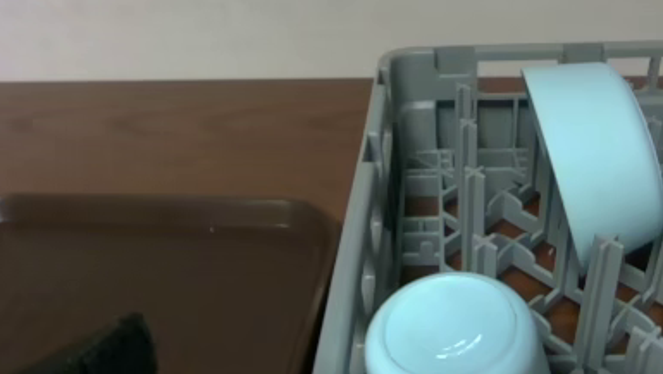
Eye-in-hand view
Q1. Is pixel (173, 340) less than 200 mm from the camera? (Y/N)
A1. N.

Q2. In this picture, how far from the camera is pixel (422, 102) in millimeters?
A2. Around 421 mm.

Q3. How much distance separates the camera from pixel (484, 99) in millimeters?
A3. Around 416 mm.

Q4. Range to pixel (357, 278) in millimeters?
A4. Around 213 mm.

